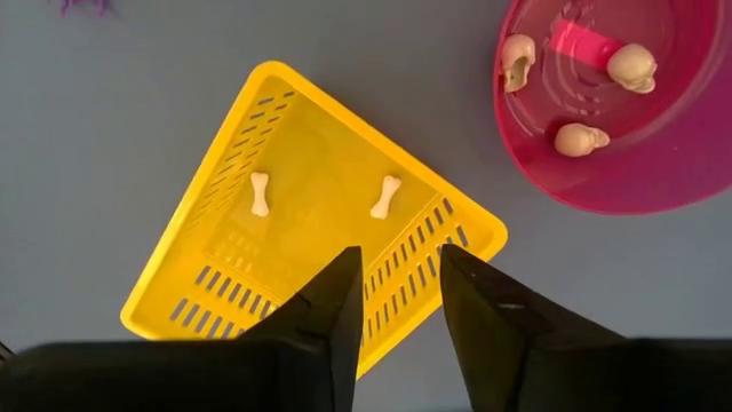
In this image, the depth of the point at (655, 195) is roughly 15.4cm.
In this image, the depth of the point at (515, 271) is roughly 21.8cm.
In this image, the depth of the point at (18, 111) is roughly 19.4cm.
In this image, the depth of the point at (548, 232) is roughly 20.6cm.
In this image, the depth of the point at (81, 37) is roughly 17.5cm.
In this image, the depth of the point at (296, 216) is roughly 20.9cm.
